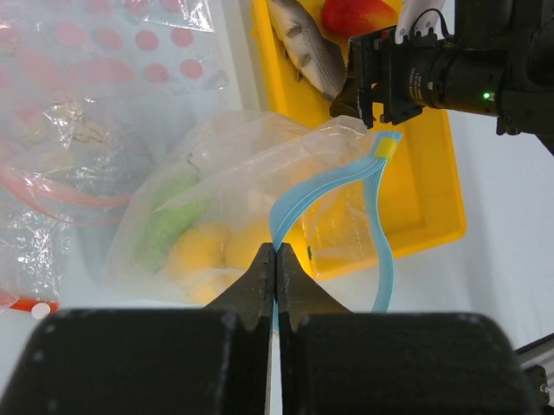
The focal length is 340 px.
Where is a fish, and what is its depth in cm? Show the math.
Pixel: (316, 56)
Endpoints: (288, 55), (325, 38)
Span in pixels = sqrt((325 - 288)**2 + (55 - 38)**2) = 41 px
Physical span ~ 5.2 cm
Depth = focal length * physical span / span in pixels = 340 * 5.2 / 41 = 43.1 cm
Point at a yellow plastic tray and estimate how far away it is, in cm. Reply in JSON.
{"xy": [420, 196], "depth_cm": 51.8}
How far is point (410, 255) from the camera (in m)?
0.512
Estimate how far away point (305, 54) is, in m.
0.432
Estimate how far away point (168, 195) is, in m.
0.367
